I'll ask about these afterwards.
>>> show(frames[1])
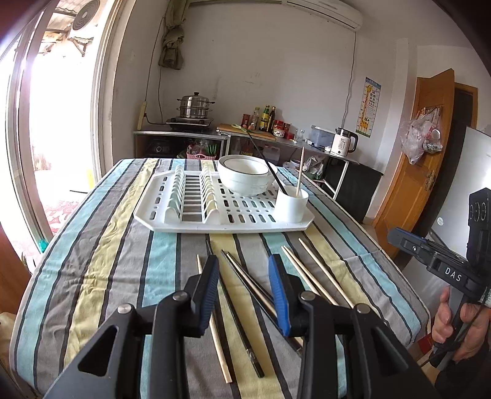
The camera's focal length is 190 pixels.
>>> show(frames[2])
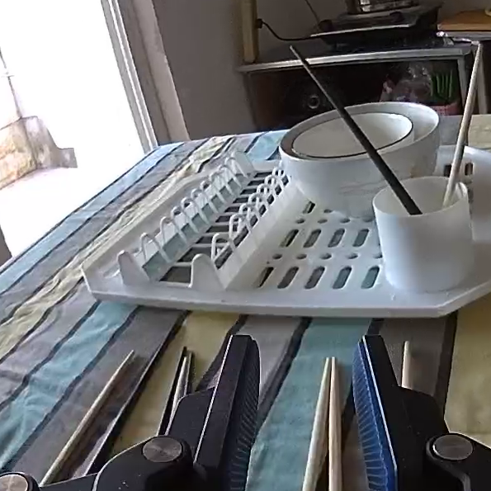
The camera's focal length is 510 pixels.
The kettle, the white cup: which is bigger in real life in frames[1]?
kettle
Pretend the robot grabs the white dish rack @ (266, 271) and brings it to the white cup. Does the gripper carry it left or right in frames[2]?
right
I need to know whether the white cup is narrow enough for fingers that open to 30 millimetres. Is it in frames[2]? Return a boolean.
false
